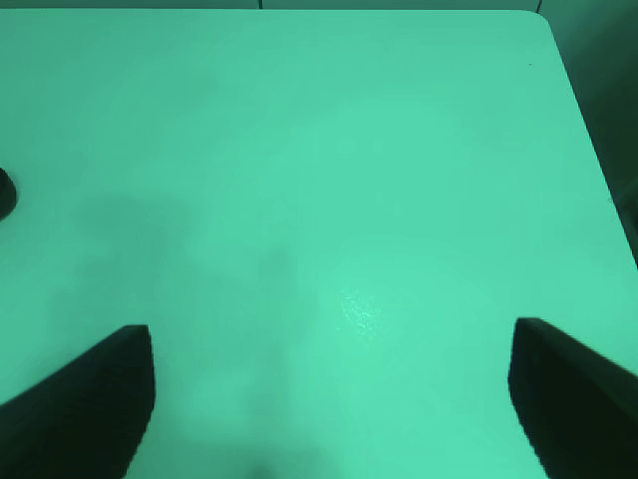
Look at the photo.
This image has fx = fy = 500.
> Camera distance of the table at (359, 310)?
Roughly 380 mm.
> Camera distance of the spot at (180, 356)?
Somewhere near 353 mm.
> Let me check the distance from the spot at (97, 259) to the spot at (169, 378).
118 mm or so.
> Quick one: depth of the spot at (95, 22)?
It's 583 mm away.
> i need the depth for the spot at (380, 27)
603 mm from the camera.
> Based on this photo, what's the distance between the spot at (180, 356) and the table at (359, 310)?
Around 134 mm, point to point.
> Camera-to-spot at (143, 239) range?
Maybe 409 mm.
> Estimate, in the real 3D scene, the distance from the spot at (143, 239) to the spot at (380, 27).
About 383 mm.
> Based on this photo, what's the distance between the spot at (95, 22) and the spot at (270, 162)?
Approximately 300 mm.
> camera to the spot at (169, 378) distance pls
Depth: 344 mm.
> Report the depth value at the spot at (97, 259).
The spot at (97, 259) sits about 396 mm away.
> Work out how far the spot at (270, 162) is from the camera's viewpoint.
It's about 467 mm away.
